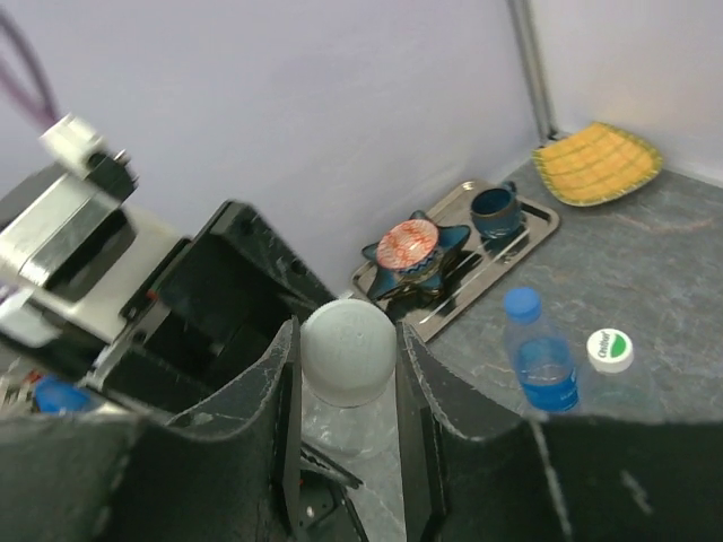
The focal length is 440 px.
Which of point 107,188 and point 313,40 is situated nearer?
point 107,188

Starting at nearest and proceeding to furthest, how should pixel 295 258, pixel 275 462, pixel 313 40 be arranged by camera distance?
1. pixel 275 462
2. pixel 295 258
3. pixel 313 40

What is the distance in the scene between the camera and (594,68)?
2.442 feet

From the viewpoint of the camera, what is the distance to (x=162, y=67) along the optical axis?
0.62 m

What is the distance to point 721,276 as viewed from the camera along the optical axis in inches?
22.18

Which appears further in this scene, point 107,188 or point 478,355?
point 478,355

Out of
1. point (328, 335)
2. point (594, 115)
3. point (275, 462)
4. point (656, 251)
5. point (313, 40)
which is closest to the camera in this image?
point (275, 462)

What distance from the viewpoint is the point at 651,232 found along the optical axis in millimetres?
652

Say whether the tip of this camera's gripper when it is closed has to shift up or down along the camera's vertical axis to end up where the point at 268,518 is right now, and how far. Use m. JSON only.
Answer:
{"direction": "down", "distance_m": 0.018}

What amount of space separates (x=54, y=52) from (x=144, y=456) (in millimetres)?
711

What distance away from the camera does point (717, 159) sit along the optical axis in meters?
0.65

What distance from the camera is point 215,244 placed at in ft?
0.71

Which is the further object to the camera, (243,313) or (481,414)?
(243,313)

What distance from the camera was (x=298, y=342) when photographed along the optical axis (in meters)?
0.12

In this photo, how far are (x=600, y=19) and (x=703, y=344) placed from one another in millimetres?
502

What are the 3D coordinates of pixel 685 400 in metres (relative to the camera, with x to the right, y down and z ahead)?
(0.368, 0.145, 0.493)

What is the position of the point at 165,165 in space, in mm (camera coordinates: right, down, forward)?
(-300, -165, 681)

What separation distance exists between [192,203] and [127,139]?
13.5 centimetres

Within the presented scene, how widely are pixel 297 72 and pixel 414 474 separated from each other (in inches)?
28.14

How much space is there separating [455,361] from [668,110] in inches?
19.99

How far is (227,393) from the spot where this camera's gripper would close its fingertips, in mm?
66

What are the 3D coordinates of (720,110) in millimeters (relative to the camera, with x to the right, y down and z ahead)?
(500, -224, 606)

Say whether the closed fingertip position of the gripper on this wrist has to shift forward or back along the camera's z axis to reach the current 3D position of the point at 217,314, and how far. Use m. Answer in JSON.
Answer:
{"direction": "forward", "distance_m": 0.072}

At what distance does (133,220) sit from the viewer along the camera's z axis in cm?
19.9

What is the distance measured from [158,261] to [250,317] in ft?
0.18

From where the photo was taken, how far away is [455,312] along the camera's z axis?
2.359ft

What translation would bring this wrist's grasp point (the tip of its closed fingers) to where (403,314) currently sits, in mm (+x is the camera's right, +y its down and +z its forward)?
(80, 54, 624)
